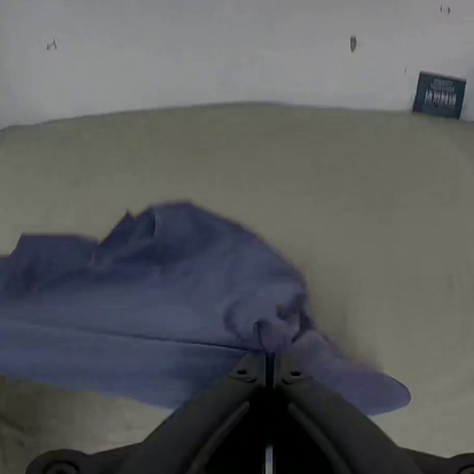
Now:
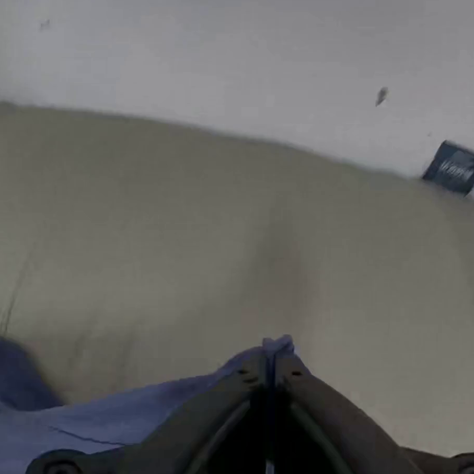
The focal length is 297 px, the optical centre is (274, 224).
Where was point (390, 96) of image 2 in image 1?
[360, 42]
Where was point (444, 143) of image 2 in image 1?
[421, 74]
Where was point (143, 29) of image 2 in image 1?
[139, 31]
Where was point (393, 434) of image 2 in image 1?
[449, 286]
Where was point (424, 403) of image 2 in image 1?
[471, 257]
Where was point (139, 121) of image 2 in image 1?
[146, 109]
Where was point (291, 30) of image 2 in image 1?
[262, 4]
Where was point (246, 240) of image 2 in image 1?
[257, 157]
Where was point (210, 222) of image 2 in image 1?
[222, 152]
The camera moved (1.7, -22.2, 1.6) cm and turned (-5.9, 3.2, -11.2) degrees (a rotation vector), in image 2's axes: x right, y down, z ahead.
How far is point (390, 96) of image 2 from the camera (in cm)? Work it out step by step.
Match in image 1: (360, 42)
Lens distortion: too large to triangulate
Depth by eye ≈ 67.8 cm
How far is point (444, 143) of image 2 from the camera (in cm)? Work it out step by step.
Match in image 1: (421, 74)
Lens distortion: too large to triangulate
Depth by eye ≈ 74.4 cm
